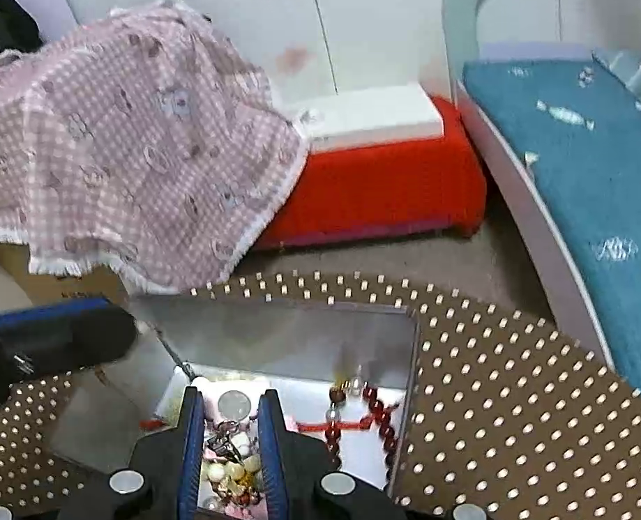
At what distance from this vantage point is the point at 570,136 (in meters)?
0.86

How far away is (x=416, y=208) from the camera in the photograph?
1206mm

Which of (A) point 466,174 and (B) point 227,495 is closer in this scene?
(B) point 227,495

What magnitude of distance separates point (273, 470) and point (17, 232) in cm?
91.8

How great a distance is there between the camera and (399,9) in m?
1.14

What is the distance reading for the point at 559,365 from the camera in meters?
0.21

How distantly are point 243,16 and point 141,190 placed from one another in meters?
0.71

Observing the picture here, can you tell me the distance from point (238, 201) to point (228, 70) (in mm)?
348

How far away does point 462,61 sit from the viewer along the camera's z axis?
120.8cm

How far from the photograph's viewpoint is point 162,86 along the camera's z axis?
888mm

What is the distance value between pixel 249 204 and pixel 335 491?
107.9 cm

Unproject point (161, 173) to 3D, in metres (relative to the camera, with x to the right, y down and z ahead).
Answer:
(-0.339, -0.193, 0.882)

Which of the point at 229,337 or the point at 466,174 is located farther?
the point at 466,174

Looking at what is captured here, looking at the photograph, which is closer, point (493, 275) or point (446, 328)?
point (446, 328)

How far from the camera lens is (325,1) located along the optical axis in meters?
1.12

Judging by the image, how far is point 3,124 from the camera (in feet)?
1.89

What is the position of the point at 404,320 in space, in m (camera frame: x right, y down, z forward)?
(0.034, 0.023, 0.170)

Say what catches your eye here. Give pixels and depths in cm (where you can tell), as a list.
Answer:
- red bead string [376,419]
- pink checked cloth [104,141]: 69.5 cm
- coin-like disc [234,403]: 11.7 cm
- red chest [376,189]: 116.4 cm
